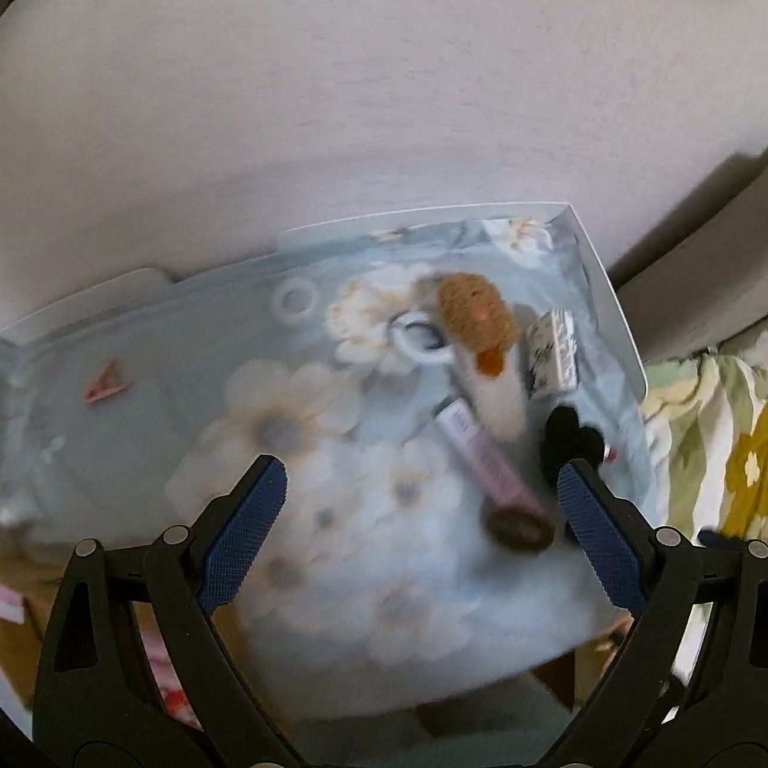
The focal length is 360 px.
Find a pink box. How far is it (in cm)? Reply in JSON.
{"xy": [482, 461], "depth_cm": 23.5}
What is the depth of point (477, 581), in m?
0.21
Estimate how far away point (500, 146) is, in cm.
23.9
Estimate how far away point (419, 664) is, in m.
0.19
